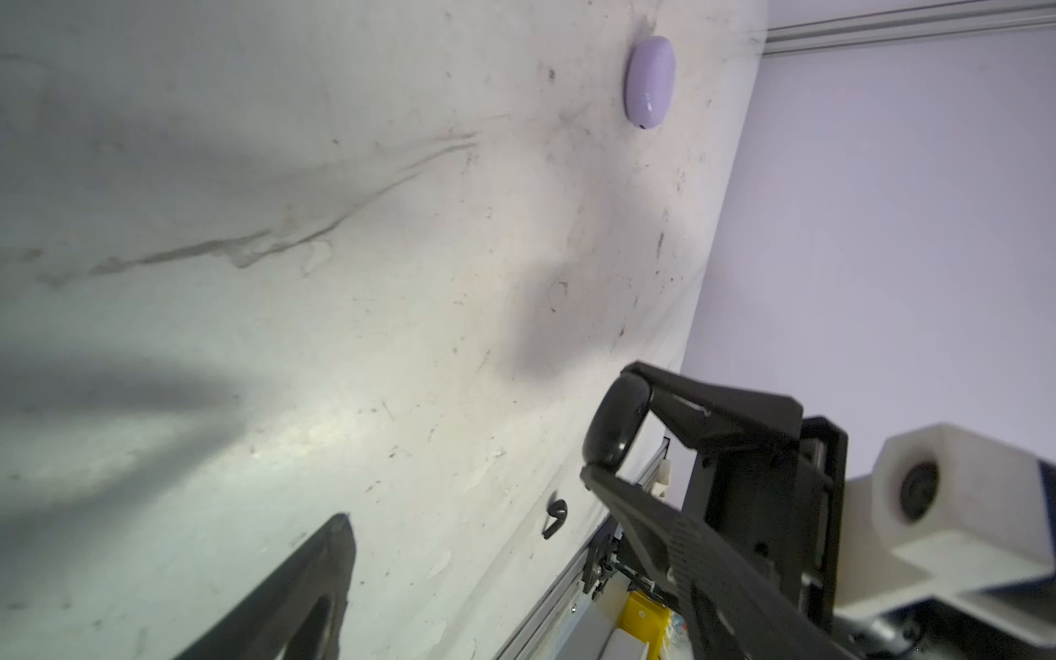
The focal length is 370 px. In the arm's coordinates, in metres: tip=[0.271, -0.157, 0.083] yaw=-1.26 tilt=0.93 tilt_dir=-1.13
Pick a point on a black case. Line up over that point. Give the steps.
Black case: at (617, 422)
Spot straight below the gripper: (354, 432)
Error right in the image ≈ 0.083 m
Error up in the image ≈ -0.016 m (as if seen from straight overhead; perspective puts the point's pixel above the landing spot)
Image right, in the arm's axes = (cos(yaw), sin(yaw)) = (cos(-1.26), sin(-1.26)) = (0.306, -0.952)
Image up, in the arm's axes = (-sin(yaw), cos(yaw)) = (0.952, 0.306)
Move = error right × image right + error up × image up = 0.083 × (0.306, -0.952) + (-0.016) × (0.952, 0.306) = (0.010, -0.084) m
Target = tip + move = (0.271, -0.157) + (0.010, -0.084) = (0.281, -0.241) m
Distance to move = √(0.010² + (-0.084)²) = 0.085 m
Lined up to begin with (within 0.02 m)? 0.085 ≥ 0.02, so no
